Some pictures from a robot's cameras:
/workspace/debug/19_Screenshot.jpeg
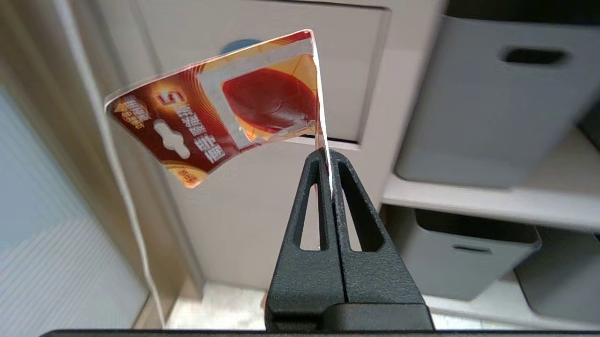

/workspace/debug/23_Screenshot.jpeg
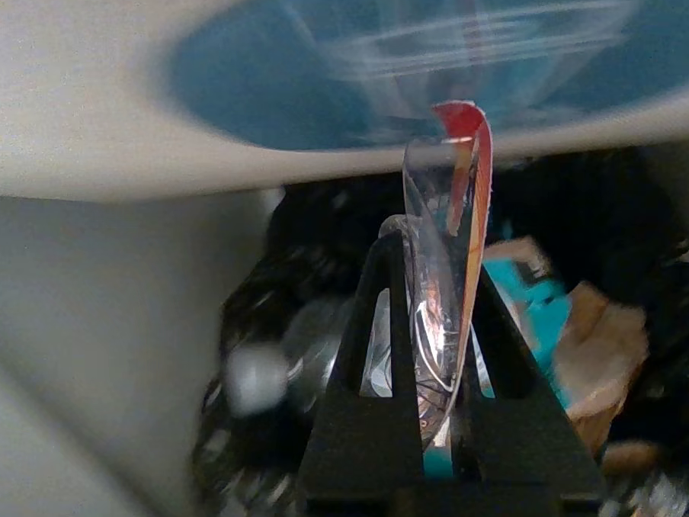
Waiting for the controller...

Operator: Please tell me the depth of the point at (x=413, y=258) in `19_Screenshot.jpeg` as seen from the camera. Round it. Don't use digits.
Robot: twenty-eight inches
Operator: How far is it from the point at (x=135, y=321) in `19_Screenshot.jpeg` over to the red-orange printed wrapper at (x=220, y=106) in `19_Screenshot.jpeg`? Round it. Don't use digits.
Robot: twenty-nine inches
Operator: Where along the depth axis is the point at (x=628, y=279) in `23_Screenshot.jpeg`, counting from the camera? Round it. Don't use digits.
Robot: eleven inches
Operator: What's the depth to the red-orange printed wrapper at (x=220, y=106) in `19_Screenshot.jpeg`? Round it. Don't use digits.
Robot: six inches
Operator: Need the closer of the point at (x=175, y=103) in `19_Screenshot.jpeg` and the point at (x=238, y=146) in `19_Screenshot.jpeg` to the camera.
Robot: the point at (x=175, y=103) in `19_Screenshot.jpeg`
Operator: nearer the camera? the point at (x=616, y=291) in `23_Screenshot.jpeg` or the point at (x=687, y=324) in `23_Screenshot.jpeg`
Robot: the point at (x=687, y=324) in `23_Screenshot.jpeg`
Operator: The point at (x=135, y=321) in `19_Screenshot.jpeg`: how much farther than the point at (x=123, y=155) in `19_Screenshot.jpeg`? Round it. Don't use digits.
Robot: eight inches
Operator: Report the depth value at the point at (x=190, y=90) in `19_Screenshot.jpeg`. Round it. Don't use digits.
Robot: six inches
